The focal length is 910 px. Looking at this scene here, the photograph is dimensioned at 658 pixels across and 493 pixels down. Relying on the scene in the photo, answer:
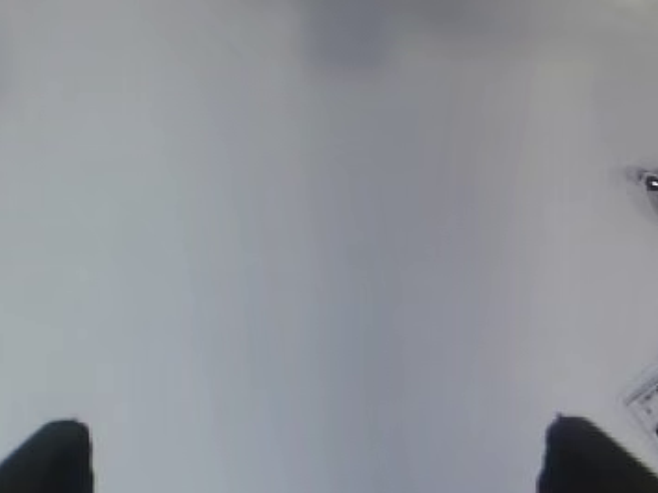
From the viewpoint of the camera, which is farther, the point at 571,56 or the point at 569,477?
the point at 571,56

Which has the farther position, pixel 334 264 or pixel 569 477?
pixel 334 264

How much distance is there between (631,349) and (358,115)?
0.419ft

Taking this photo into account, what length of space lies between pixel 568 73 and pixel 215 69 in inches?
4.68

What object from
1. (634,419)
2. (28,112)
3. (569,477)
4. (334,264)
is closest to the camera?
(569,477)

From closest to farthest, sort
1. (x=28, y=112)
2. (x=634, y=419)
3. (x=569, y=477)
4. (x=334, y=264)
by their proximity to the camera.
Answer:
(x=569, y=477)
(x=28, y=112)
(x=334, y=264)
(x=634, y=419)

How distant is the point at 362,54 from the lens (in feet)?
0.982

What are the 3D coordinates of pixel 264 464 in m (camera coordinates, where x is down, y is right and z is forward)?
(0.073, -0.022, 0.307)

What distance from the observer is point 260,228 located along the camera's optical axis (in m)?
0.299

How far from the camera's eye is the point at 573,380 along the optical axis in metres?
0.324

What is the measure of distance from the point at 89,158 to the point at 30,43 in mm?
39

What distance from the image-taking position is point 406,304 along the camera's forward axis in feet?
1.018

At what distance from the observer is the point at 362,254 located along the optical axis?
306 mm

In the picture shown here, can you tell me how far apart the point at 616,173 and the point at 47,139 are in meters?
0.191

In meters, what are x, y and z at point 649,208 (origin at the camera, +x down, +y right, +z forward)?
(-0.013, 0.111, 0.322)

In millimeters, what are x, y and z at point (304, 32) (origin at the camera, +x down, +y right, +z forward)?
(-69, -8, 295)

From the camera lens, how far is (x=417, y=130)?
0.305 meters

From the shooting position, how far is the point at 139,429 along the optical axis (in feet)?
0.980

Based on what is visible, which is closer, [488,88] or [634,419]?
[488,88]

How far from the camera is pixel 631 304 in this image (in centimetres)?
32.5

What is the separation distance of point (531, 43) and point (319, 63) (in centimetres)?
7.2

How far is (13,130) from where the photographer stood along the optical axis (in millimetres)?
282
